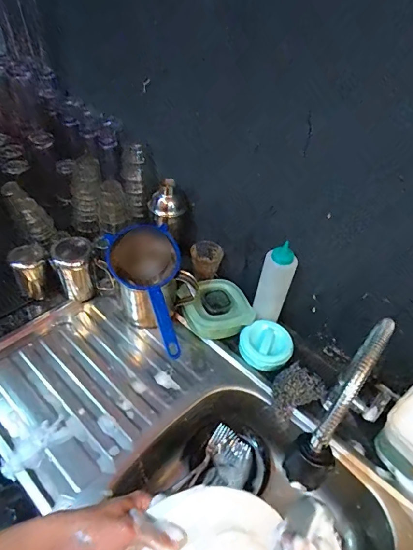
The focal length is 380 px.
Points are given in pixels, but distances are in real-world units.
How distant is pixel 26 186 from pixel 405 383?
3.055 feet

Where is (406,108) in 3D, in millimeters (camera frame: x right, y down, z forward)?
(277, -231, 523)

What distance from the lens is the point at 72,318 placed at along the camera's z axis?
2.530 feet

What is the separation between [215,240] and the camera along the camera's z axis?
0.857m

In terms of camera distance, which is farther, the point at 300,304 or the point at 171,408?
the point at 300,304

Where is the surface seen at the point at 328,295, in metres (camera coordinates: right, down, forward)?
(0.230, 0.039, 0.711)

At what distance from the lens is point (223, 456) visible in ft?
2.279

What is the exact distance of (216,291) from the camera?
79.6 centimetres

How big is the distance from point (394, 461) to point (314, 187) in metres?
0.490

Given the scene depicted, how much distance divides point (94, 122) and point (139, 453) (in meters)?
0.745

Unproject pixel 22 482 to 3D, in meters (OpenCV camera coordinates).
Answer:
(-0.266, 0.301, 0.544)

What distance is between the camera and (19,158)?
91.5cm

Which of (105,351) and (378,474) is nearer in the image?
(378,474)

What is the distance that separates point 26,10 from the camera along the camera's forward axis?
2.738ft

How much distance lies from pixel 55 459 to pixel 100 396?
115 mm

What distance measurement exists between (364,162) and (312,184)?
9.0 centimetres

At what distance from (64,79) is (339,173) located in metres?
0.751

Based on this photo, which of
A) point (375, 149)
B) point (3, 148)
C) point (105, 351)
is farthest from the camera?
point (3, 148)

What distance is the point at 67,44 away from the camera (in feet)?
2.982

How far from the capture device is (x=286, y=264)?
681 mm

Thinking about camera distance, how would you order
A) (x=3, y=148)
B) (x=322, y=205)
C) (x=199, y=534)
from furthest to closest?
(x=3, y=148)
(x=322, y=205)
(x=199, y=534)

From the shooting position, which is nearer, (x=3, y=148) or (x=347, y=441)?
(x=347, y=441)

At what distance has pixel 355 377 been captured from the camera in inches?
15.17
